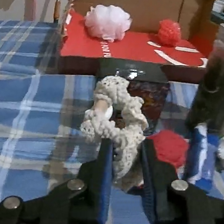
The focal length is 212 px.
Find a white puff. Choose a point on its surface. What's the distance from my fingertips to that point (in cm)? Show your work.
Where the fingertips would meet: pixel (126, 146), depth ≈ 13.1 cm
White puff: pixel (108, 21), depth ≈ 40.6 cm
Forward = object depth − fingertip depth = 40.6 − 13.1 = 27.5 cm
Right of the fingertips ≈ -3.6 cm
Down from the fingertips ≈ -17.4 cm
Distance = √(forward² + right² + down²) = √(27.5² + (-3.6)² + (-17.4)²) = 32.7 cm
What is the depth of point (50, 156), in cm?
17.0
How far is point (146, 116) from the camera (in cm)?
20.7
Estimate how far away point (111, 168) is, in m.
0.096
